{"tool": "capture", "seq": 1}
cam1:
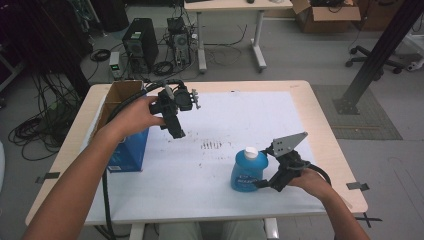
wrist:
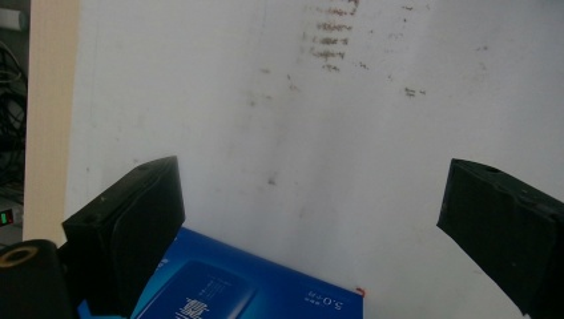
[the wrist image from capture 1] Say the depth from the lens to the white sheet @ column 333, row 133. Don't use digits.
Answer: Twenty-six centimetres
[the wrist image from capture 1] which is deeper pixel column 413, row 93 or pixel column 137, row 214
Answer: Pixel column 413, row 93
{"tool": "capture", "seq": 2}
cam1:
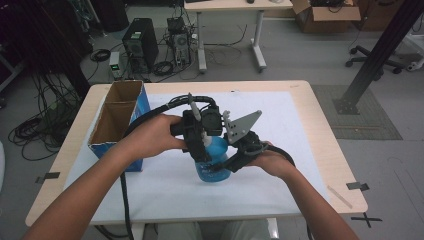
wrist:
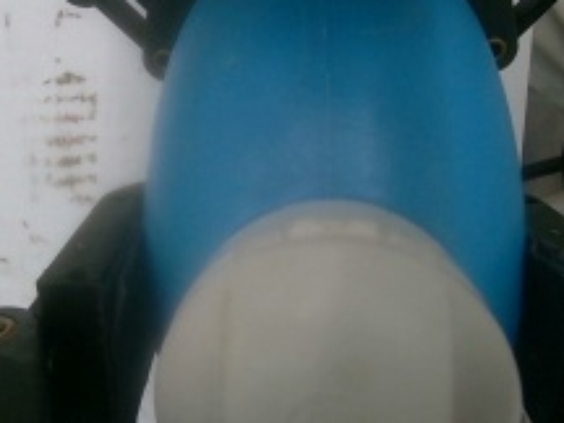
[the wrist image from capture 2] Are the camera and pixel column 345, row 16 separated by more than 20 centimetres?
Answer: No
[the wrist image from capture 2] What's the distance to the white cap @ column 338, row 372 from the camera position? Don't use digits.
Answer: Six centimetres
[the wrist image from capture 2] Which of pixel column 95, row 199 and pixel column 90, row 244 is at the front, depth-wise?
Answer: Pixel column 90, row 244
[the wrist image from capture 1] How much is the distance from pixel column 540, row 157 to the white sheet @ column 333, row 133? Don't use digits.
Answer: Sixteen centimetres
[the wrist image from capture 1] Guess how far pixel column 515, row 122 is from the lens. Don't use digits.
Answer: Twenty-two centimetres
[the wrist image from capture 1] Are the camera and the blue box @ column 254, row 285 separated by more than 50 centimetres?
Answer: No
